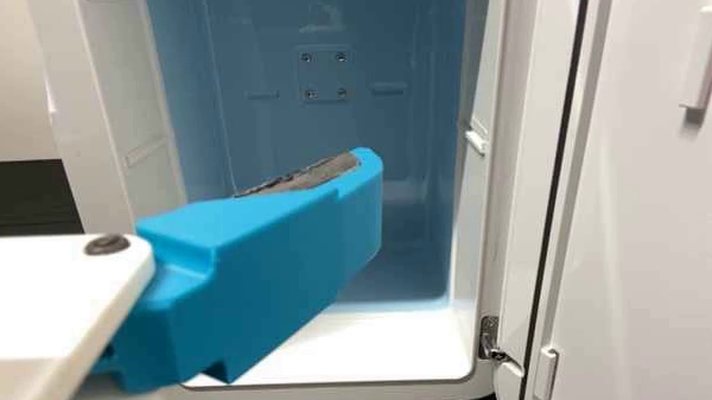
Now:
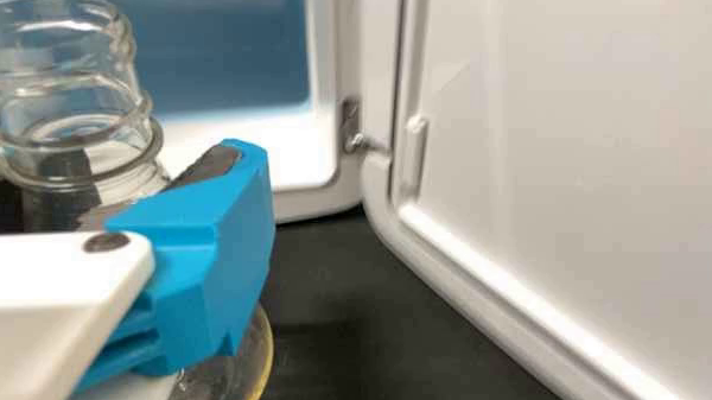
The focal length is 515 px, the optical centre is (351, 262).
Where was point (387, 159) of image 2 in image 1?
[521, 371]
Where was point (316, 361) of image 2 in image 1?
out of view
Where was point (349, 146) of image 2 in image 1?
[487, 353]
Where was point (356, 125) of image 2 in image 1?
[495, 335]
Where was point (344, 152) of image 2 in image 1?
[481, 356]
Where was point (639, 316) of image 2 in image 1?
out of view
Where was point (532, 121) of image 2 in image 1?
[655, 380]
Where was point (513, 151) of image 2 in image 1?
[639, 397]
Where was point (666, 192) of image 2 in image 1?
out of view
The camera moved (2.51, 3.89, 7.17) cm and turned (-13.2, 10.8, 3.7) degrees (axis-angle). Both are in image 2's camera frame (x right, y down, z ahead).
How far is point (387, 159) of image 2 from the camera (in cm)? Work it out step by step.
Same point in image 1: (521, 371)
Lens distortion: small
Corrected for the turn = (521, 371) rotated by (13.2, -10.8, -3.7) degrees = (419, 241)
Shift in y = 241 - 159 = 82 px
Pixels from centre = 241 - 262 = -21 px
Depth = (focal length × move down - pixels from centre × move ahead) / shift = (515 × 3.89 - (-21) × 7.17) / 82 = (2003.35 - (-150.57)) / 82 = 2153.92 / 82 = 26.3 cm
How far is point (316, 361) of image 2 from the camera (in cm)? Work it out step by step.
Same point in image 1: out of view, so can't triangulate
Depth ≈ 24.5 cm
